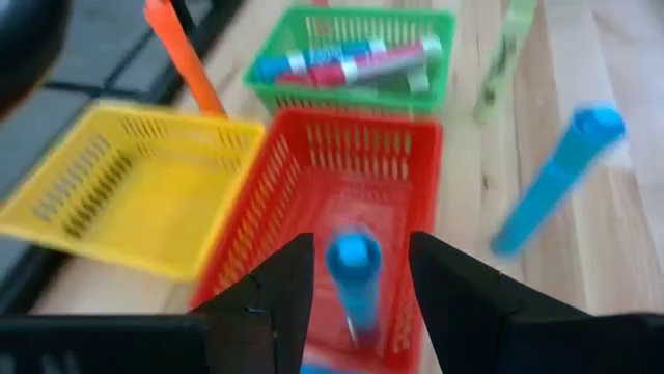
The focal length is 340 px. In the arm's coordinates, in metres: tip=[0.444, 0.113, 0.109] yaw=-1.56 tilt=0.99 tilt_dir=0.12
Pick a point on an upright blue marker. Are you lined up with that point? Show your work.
Upright blue marker: at (354, 281)
Spot straight below the gripper: (365, 248)
Offset right in the picture ≈ -0.004 m
Offset up in the picture ≈ -0.011 m
Picture right, in the arm's axes = (cos(yaw), sin(yaw)) = (cos(-1.56), sin(-1.56)) = (0.011, -1.000)
Picture up, in the arm's axes = (-sin(yaw), cos(yaw)) = (1.000, 0.011)
Move = offset right * picture right + offset up * picture up = -0.004 * (0.011, -1.000) + (-0.011) * (1.000, 0.011) = (-0.011, 0.004) m
Target = tip + move = (0.444, 0.113) + (-0.011, 0.004) = (0.433, 0.117) m
Distance to move = sqrt((-0.011)^2 + 0.004^2) = 0.012 m
Lined up (within 0.02 m)? 0.012 < 0.02, so yes
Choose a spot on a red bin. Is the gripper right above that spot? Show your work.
Red bin: at (348, 170)
Spot straight below the gripper: (365, 248)
Offset right in the picture ≈ -0.017 m
Offset up in the picture ≈ 0.119 m
Picture right, in the arm's axes = (cos(yaw), sin(yaw)) = (cos(-1.56), sin(-1.56)) = (0.011, -1.000)
Picture up, in the arm's axes = (-sin(yaw), cos(yaw)) = (1.000, 0.011)
Move = offset right * picture right + offset up * picture up = -0.017 * (0.011, -1.000) + 0.119 * (1.000, 0.011) = (0.119, 0.018) m
Target = tip + move = (0.444, 0.113) + (0.119, 0.018) = (0.563, 0.131) m
Distance to move = sqrt(0.119^2 + 0.018^2) = 0.120 m
Lined up (within 0.02 m)? 0.120 >= 0.02, so no
